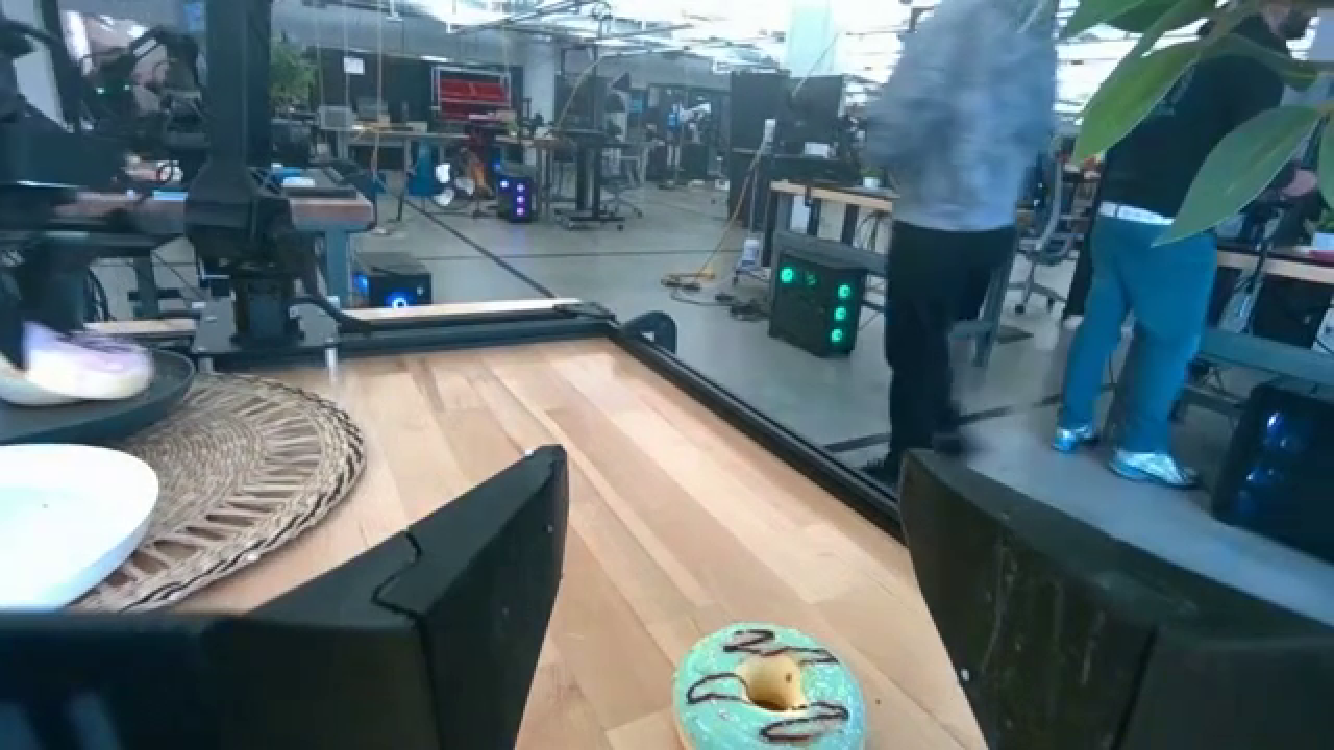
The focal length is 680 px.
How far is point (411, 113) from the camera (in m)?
5.229
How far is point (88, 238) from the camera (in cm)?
42.1
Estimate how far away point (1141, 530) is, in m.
2.324
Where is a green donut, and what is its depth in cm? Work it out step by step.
Location: (766, 690)
Edges: (674, 686), (857, 686)
Size in the image = 857 - 674 = 183 px
Actual size ~ 8.0 cm
Distance from the camera = focal length * actual size / size in the image = 680 * 8.0 / 183 = 29.7 cm
